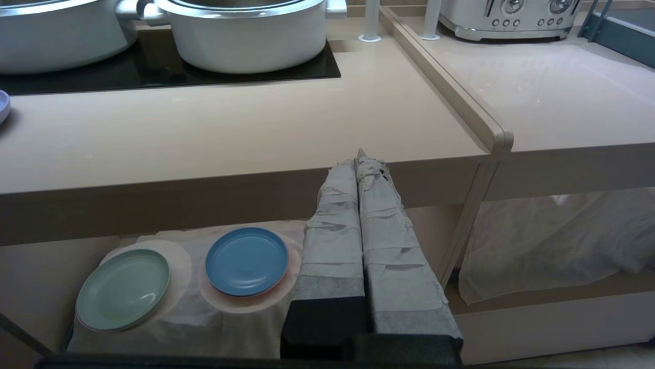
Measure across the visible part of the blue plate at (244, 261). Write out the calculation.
Real size ≈ 18.8 cm
Edges: (206, 272), (287, 251)
Size in pixels = sqrt((287 - 206)^2 + (272 - 251)^2) = 84 px
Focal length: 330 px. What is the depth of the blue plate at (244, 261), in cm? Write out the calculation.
Depth = focal length * real size / size in pixels = 330 * 18.8 / 84 = 73.9 cm
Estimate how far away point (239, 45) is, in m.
0.563
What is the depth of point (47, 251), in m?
0.653
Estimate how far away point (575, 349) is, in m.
1.025
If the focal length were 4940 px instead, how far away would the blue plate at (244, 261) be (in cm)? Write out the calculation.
Depth = focal length * real size / size in pixels = 4940 * 18.8 / 84 = 1105.6 cm
